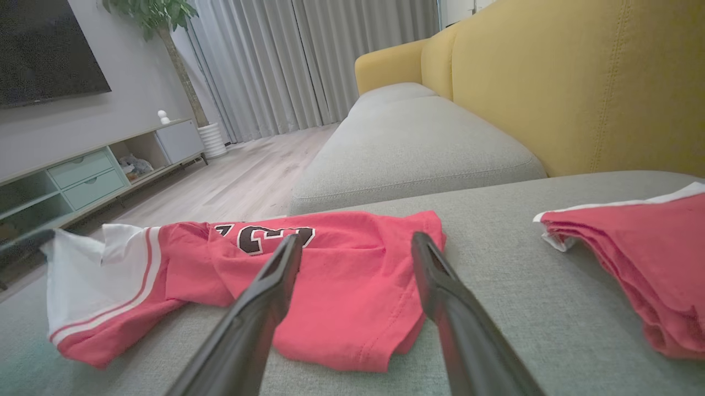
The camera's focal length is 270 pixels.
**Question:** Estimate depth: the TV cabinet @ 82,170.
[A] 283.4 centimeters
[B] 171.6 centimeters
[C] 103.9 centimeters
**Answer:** B

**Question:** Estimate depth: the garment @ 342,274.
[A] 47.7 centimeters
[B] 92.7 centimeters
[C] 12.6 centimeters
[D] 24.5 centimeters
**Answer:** D

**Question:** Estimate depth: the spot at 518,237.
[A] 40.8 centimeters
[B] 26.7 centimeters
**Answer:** B

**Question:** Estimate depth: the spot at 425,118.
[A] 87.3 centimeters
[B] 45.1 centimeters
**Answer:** A

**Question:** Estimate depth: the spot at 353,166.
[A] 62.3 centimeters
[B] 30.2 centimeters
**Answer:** A

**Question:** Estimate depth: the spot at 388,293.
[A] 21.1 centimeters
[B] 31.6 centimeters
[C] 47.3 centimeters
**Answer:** A

